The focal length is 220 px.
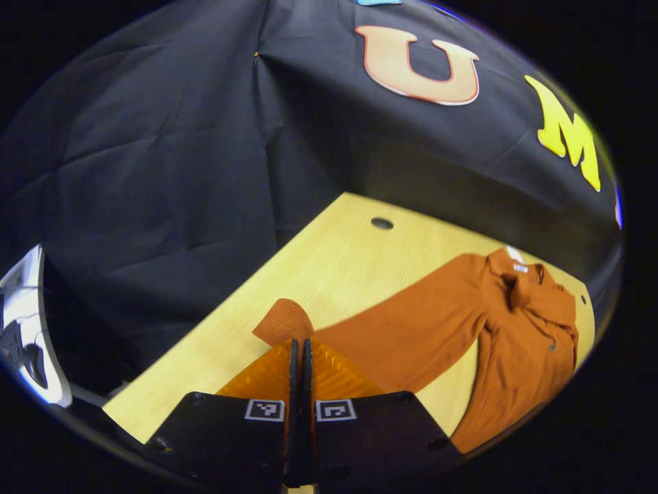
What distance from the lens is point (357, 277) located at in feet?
1.05

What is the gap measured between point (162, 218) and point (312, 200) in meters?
0.40

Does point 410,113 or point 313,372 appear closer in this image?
point 313,372

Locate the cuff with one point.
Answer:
[283,319]

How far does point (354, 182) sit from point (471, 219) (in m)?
0.33

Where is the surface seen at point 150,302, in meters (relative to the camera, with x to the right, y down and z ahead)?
(-0.503, 0.180, 0.451)

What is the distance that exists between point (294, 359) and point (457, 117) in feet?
1.79

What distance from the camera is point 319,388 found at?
0.262 feet

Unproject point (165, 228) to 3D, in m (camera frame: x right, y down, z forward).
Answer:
(-0.383, -0.055, 0.412)

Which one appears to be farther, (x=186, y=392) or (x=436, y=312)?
(x=436, y=312)

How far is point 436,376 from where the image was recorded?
0.19m

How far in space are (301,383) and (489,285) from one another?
371mm

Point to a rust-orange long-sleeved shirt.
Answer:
[526, 344]

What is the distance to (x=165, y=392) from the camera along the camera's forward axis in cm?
12.9

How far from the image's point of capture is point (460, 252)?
418mm

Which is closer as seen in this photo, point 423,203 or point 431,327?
point 431,327

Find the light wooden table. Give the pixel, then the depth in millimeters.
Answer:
(335, 261), 346 millimeters

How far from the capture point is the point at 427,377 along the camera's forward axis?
185 millimetres

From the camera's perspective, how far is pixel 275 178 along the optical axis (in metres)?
0.56

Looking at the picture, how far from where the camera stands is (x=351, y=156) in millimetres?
491
